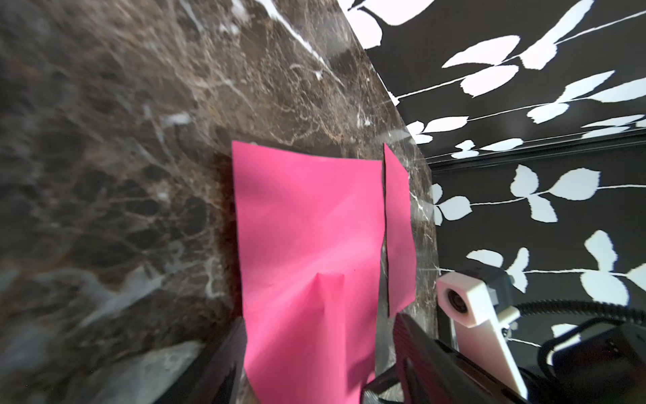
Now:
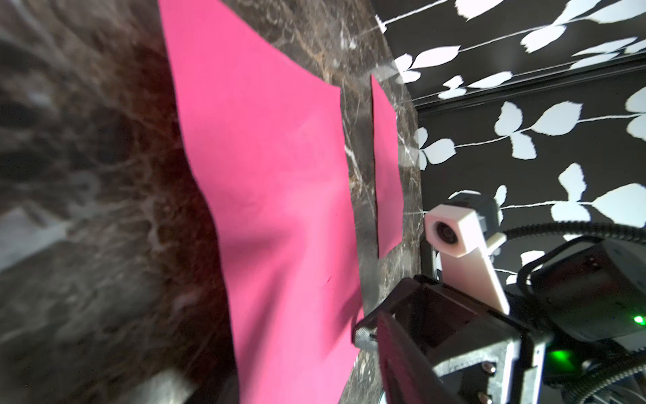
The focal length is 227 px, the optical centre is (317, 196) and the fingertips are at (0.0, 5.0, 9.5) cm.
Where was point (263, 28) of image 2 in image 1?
[297, 125]
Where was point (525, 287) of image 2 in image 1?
[547, 368]
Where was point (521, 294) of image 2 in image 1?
[544, 376]
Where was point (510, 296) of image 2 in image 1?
[532, 377]
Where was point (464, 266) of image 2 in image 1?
[476, 337]
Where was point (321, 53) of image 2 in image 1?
[340, 134]
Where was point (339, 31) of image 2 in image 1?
[356, 114]
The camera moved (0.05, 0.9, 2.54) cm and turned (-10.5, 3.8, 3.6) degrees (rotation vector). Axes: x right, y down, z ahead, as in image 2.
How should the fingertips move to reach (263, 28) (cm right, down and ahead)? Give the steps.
In image 1: (297, 125)
Lens distortion: small
Without the rotation = (297, 125) rotated by (10.5, -3.8, -3.6) degrees = (273, 77)
Shift in y = 77 - 28 = 49 px
Pixels from centre = 77 - 196 = -119 px
Depth = (focal length * move down - pixels from centre * move ahead) / shift = (227 * 0.9 - (-119) * 2.54) / 49 = (204.3 - (-302.26)) / 49 = 506.56 / 49 = 10.3 cm
Right of the camera ≈ -2.4 cm
Down from the camera ≈ -7.2 cm
From the fingertips = (right, down, depth) - fingertips = (-2.4, -7.2, 10.3) - (0.0, 5.0, 9.5) = (-2.4, -12.2, 0.8) cm
Between the fingers? no
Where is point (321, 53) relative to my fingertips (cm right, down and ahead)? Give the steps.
In image 1: (340, 134)
Lens distortion: small, but non-square pixels can throw off triangulation
Depth by eye ≈ 16.4 cm
Right of the camera ≈ 0.3 cm
Down from the camera ≈ -9.7 cm
From the fingertips = (right, down, depth) - fingertips = (0.3, -9.7, 16.4) - (0.0, 5.0, 9.5) = (0.3, -14.7, 6.9) cm
Between the fingers? no
